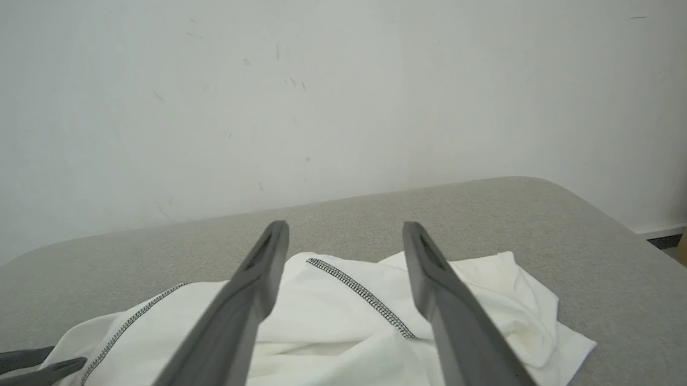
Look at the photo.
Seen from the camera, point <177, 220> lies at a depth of 747 mm.
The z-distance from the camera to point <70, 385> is 259 mm.
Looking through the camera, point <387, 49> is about 550 mm away.
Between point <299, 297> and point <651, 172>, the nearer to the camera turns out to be point <299, 297>.
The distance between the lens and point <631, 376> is 201 mm.
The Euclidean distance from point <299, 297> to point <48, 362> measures 241 mm.
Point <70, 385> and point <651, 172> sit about 1067 mm from each other.
